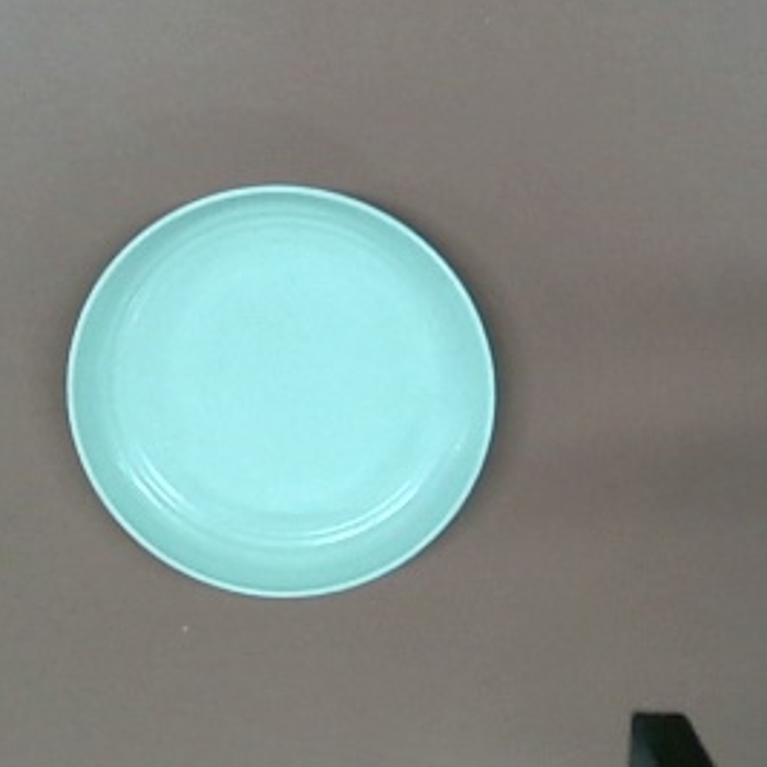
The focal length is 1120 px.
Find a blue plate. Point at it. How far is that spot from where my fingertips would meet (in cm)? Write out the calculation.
Where the fingertips would meet: at (313, 736), depth ≈ 16.4 cm
Blue plate: at (280, 369), depth ≈ 53.4 cm
Forward = object depth - fingertip depth = 53.4 - 16.4 = 37.0 cm
Right of the fingertips ≈ -4.0 cm
Down from the fingertips ≈ -4.2 cm
Distance = sqrt(forward^2 + right^2 + down^2) = sqrt(37.0^2 + (-4.0)^2 + (-4.2)^2) = 37.5 cm
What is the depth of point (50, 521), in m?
0.56
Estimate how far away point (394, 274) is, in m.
0.52
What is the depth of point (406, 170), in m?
0.52
